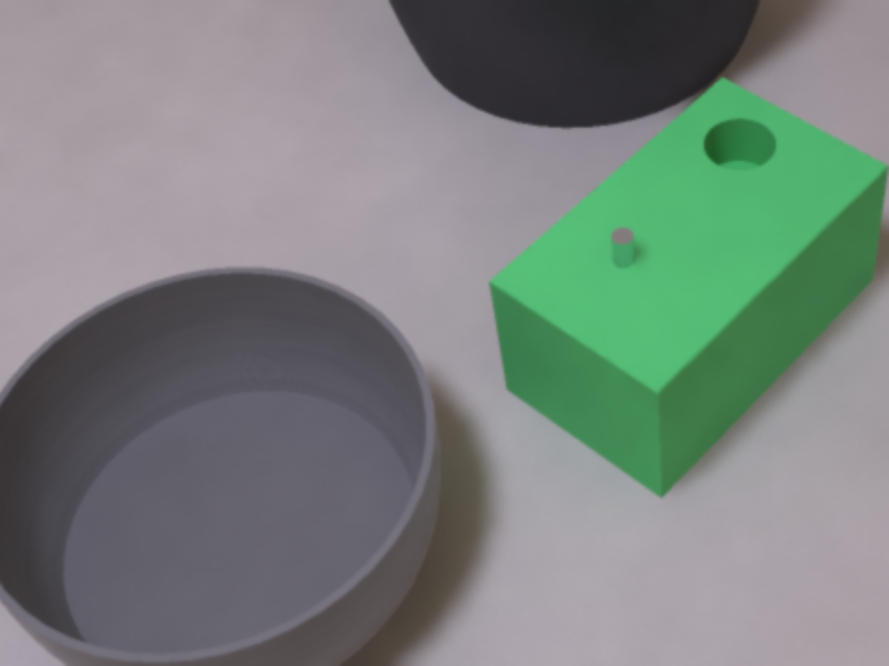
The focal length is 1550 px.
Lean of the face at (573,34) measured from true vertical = 7 deg
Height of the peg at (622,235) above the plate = 0.9 centimeters
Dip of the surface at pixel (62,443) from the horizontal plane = 75 deg
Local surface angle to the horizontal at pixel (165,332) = 84 deg
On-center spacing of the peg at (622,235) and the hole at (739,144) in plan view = 5.2 centimeters
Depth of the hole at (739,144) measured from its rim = 1.7 centimeters
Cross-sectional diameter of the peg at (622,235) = 0.6 centimeters
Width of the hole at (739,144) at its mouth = 2.0 centimeters
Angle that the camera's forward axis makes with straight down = 39 deg
